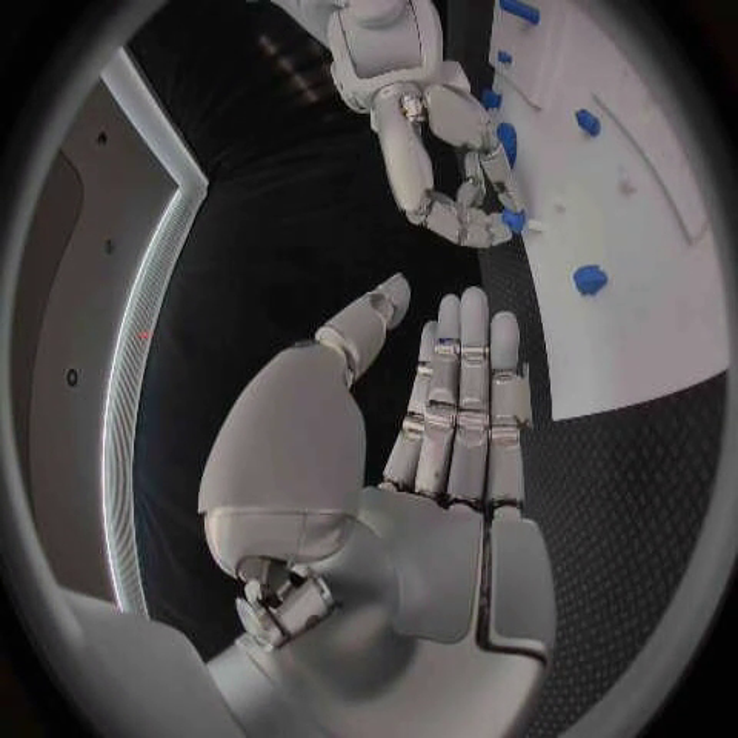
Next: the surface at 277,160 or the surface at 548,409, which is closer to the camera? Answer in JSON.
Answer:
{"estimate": "surface at 548,409"}
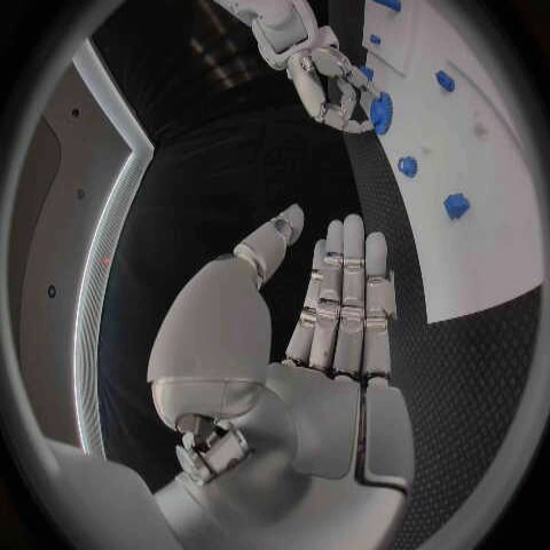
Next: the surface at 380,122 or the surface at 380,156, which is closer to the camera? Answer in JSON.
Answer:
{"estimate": "surface at 380,122"}
